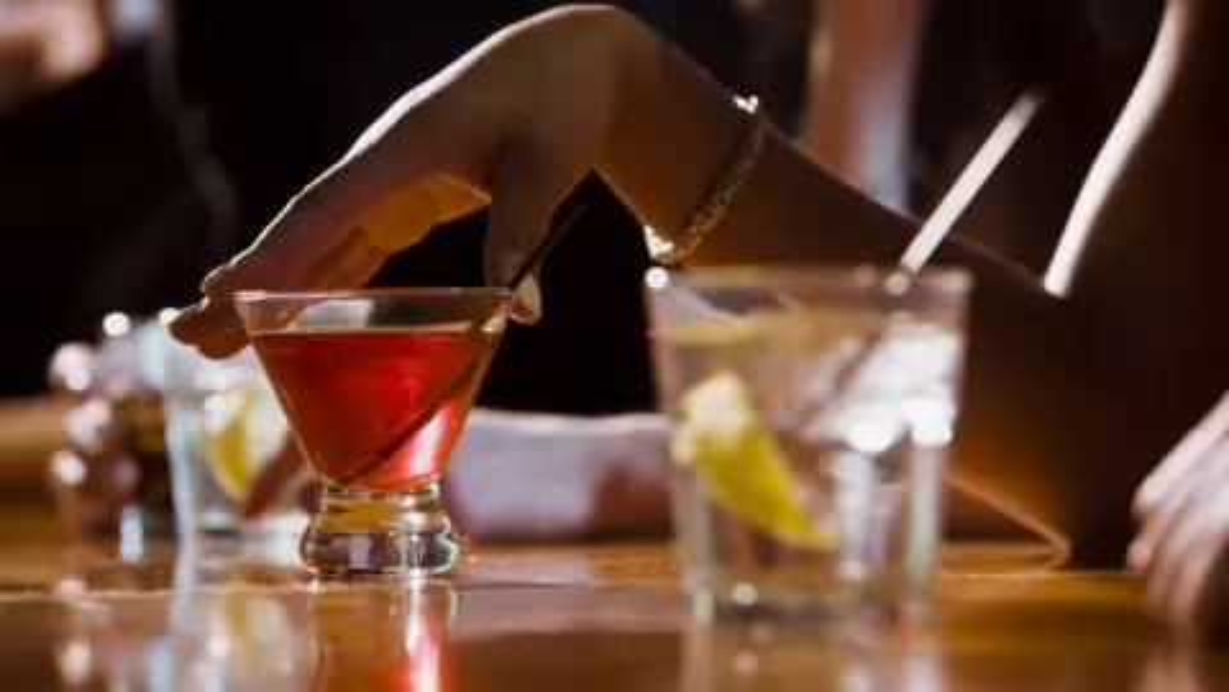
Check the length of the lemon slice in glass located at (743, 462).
roughly 5.1 centimeters
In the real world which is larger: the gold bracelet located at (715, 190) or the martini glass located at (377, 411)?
the martini glass
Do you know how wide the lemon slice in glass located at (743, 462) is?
roughly 2.3 centimeters
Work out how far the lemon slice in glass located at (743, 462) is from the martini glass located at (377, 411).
roughly 21.9 centimeters
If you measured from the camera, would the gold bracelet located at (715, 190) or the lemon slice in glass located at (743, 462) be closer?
the lemon slice in glass
